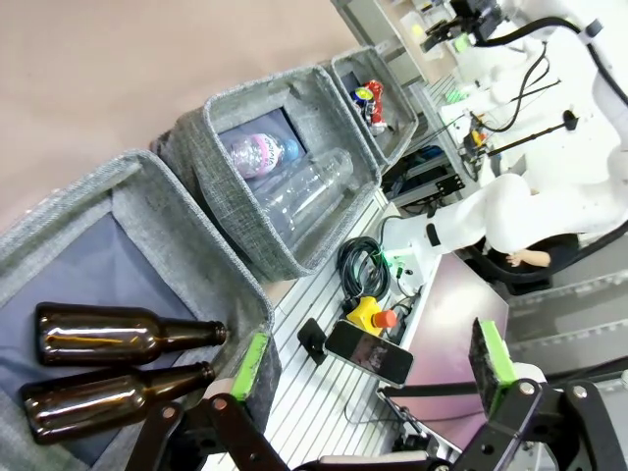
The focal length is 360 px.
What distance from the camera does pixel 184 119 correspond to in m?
0.353

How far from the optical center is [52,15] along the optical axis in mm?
300

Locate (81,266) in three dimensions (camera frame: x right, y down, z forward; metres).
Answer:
(-0.224, 0.025, 0.292)

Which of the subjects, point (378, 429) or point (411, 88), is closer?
point (378, 429)

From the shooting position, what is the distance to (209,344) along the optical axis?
0.346 metres

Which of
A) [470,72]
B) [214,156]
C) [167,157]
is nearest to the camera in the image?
[214,156]

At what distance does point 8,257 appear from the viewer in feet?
0.662

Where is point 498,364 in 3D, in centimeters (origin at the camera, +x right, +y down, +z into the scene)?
(6.4, 4.3, 10.8)

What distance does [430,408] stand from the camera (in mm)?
749

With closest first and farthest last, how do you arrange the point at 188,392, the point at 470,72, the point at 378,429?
the point at 188,392
the point at 378,429
the point at 470,72

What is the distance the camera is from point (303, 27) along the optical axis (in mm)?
708

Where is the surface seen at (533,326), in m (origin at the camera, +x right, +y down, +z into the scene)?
(1.873, 0.730, 2.589)

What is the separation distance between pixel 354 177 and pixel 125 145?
36.7 centimetres

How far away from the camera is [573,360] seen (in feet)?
6.793

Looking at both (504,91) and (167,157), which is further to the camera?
(504,91)

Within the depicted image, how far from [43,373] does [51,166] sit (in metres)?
0.205

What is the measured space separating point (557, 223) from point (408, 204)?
155.2cm

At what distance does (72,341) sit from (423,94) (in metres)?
1.817

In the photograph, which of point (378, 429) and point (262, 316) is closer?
point (262, 316)

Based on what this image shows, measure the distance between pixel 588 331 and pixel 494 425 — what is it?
299.8 cm

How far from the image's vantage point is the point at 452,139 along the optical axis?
169.3 cm

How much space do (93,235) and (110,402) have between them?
0.162m

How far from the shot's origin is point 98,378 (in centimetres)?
24.6
